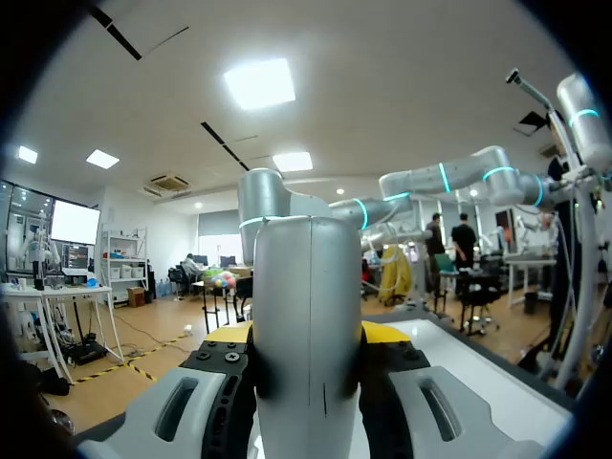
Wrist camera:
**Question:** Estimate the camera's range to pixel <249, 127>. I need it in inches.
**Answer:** 88

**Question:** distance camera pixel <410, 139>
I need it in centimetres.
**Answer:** 253

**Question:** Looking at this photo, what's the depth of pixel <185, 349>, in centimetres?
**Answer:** 167

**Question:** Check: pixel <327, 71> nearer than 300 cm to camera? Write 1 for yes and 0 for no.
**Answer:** 1

